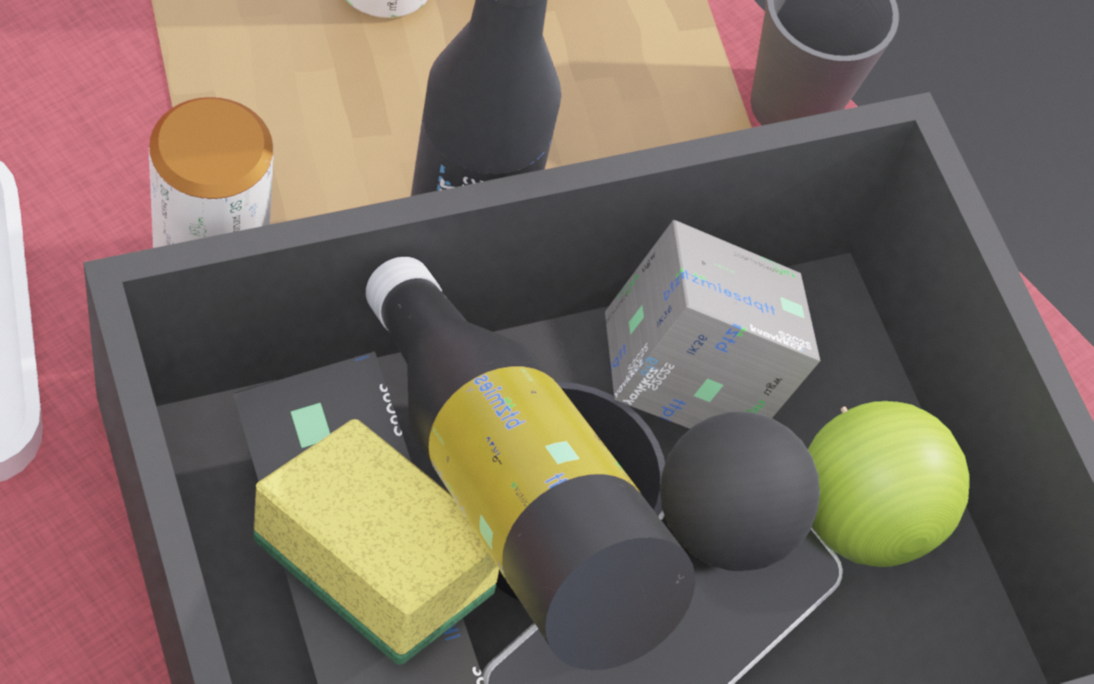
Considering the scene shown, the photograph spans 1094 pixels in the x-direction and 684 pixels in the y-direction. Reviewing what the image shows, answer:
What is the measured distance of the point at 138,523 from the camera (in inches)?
35.50

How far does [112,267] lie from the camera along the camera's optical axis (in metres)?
0.89

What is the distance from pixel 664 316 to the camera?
36.04 inches

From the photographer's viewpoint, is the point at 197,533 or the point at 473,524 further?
the point at 197,533

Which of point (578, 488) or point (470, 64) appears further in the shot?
point (470, 64)

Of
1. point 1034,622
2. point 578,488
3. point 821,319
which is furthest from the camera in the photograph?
point 821,319

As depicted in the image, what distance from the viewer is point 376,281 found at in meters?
0.92

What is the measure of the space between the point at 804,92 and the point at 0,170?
40.2 centimetres

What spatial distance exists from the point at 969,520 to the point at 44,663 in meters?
0.44

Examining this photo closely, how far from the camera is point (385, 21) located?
111.9cm

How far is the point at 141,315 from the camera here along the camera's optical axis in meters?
0.91

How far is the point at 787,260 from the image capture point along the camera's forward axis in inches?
42.06

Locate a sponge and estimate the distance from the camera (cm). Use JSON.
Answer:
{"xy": [374, 540], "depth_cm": 82.5}

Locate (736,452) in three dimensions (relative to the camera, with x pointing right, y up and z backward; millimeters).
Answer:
(77, -45, -855)

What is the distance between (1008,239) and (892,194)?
3.953 ft

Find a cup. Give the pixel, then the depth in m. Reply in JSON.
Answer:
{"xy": [811, 73], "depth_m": 1.056}

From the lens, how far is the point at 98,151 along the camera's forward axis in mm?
1056

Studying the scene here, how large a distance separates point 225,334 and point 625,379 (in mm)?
182

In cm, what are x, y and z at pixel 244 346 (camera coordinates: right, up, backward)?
(-13.9, -0.2, -96.4)
